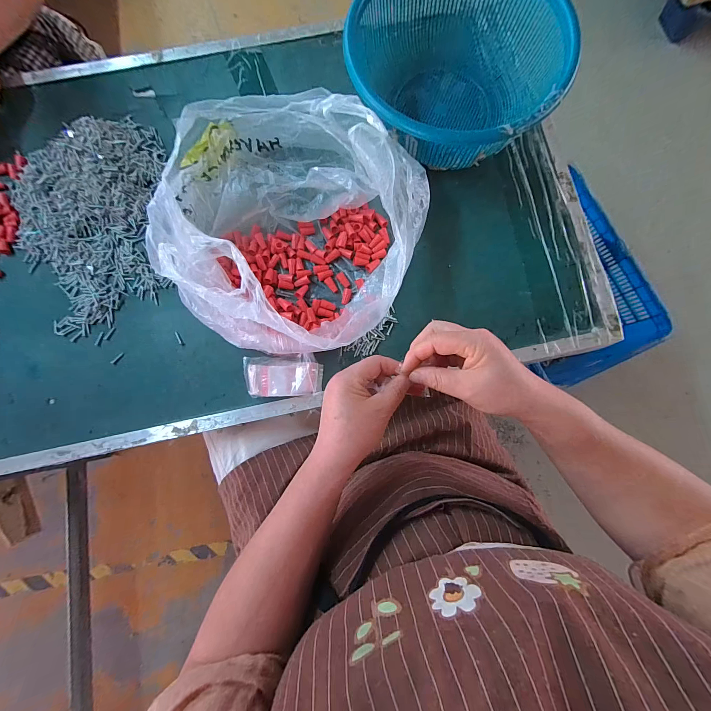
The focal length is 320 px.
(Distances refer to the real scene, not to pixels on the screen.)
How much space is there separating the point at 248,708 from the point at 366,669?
0.120 meters

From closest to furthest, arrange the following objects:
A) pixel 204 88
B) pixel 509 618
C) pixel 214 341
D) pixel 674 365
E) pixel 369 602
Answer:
pixel 509 618
pixel 369 602
pixel 214 341
pixel 204 88
pixel 674 365

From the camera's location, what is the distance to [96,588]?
1040mm

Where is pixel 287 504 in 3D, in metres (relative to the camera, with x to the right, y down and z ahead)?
(-0.061, 0.134, 0.283)

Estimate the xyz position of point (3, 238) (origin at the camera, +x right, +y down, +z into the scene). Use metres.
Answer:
(-0.511, -0.170, 0.459)

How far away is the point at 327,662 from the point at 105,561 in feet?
4.474

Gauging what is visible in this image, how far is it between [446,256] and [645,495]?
0.348m

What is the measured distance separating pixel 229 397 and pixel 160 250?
0.201 m

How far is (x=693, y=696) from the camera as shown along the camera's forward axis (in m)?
0.144

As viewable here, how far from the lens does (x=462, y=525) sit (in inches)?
11.54

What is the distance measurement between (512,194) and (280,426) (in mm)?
492

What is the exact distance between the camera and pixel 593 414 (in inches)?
11.00

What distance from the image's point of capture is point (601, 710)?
0.142 m

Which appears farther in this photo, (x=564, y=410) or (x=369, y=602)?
(x=564, y=410)

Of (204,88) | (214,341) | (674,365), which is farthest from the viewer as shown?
(674,365)

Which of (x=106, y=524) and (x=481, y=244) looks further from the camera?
(x=106, y=524)

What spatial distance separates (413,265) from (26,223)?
1.862 feet

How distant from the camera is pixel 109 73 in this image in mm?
503

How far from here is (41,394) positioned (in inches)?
17.29

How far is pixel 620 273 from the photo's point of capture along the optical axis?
3.109ft

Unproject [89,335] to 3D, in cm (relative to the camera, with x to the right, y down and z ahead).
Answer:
(-37.4, -2.8, 44.4)

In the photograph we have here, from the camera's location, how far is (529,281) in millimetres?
457
